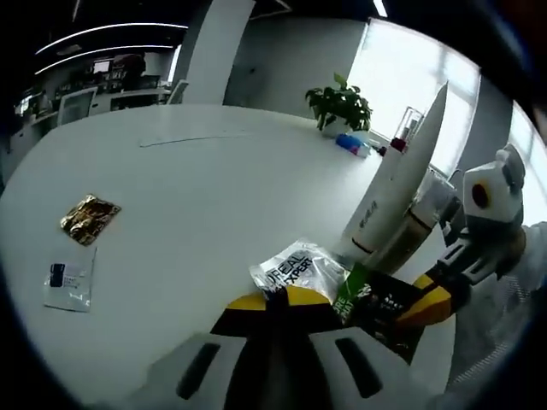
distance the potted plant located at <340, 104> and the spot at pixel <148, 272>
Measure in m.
about 0.953 m

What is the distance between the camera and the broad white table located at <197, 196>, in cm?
about 19.4 cm

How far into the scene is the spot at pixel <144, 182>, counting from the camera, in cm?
about 18.5 cm

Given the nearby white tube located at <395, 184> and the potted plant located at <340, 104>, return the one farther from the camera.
the potted plant

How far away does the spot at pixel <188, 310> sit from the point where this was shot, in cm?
about 9.5 cm

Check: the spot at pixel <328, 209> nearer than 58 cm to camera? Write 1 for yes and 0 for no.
1

